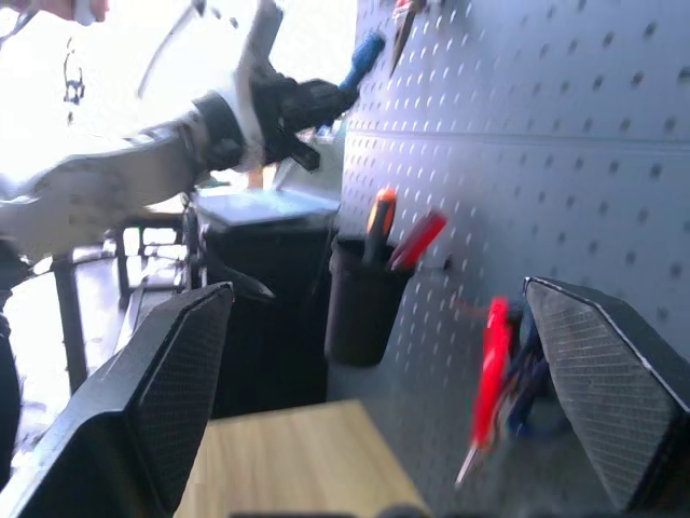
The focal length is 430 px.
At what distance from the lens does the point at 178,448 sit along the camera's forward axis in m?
0.072

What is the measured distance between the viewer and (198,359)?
0.268 feet

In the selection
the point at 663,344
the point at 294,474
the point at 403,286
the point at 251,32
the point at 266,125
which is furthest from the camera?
the point at 294,474

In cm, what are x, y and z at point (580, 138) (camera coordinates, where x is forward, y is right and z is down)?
(25.6, 14.6, -7.3)

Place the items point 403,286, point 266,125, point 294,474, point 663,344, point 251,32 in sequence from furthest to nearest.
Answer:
point 294,474 > point 403,286 > point 266,125 > point 251,32 > point 663,344

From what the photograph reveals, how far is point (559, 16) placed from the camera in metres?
0.269

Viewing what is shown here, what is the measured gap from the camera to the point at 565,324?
8.9 cm

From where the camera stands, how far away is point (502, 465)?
1.122 feet

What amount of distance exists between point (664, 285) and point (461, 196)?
7.13 inches

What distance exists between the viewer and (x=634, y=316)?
7.5 centimetres

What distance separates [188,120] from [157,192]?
51 mm

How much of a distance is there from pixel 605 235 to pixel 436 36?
0.873ft

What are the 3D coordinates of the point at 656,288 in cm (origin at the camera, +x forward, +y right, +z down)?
(22.0, 16.6, 1.6)

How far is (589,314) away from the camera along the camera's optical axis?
0.080 m

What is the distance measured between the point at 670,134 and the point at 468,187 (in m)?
0.164

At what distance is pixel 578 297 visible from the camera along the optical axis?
8.4 centimetres

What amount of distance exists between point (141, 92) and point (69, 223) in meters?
0.136

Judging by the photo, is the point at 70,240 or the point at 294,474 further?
the point at 294,474

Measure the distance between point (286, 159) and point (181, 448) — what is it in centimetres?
27.1

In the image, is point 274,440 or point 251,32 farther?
point 274,440

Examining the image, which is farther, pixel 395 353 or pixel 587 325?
pixel 395 353

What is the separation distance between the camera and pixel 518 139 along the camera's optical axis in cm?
30.5

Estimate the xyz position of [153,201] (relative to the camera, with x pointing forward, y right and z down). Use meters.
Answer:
(0.277, -0.122, -0.038)
